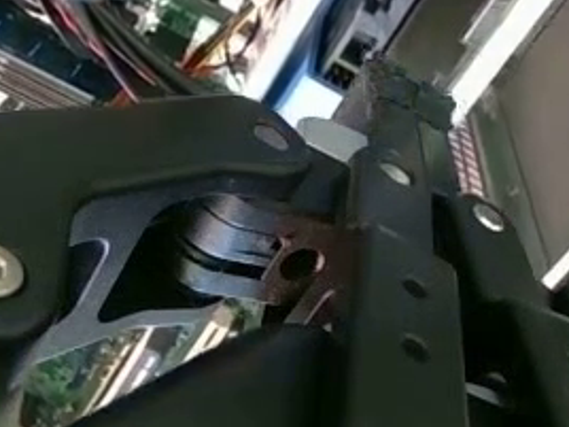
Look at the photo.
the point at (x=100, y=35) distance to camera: 26 centimeters
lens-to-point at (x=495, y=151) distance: 30 centimeters
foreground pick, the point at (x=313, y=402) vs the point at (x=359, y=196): the point at (x=313, y=402)
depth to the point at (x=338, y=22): 18 centimeters
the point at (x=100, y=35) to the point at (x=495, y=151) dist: 14 centimeters
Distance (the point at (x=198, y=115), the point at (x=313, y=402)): 5 centimeters
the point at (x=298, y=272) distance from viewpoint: 11 centimeters
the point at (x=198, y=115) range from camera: 11 centimeters
